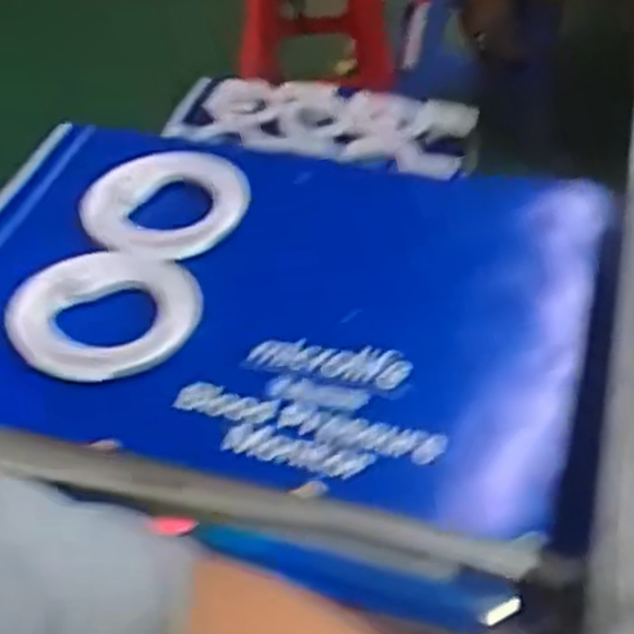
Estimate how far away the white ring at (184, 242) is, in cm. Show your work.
Opposite edges: (86, 189), (243, 216)
Actual span: about 13.8 cm
Span in pixels = sqrt((243 - 86)^2 + (216 - 189)^2) = 159 px
Focal length: about 910 px
Depth = focal length * actual span / span in pixels = 910 * 13.8 / 159 = 79.0 cm
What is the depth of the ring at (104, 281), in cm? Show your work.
Opposite edges: (7, 337), (200, 289)
Actual span: about 15.1 cm
Span in pixels = sqrt((200 - 7)^2 + (337 - 289)^2) = 199 px
Depth = focal length * actual span / span in pixels = 910 * 15.1 / 199 = 69.1 cm
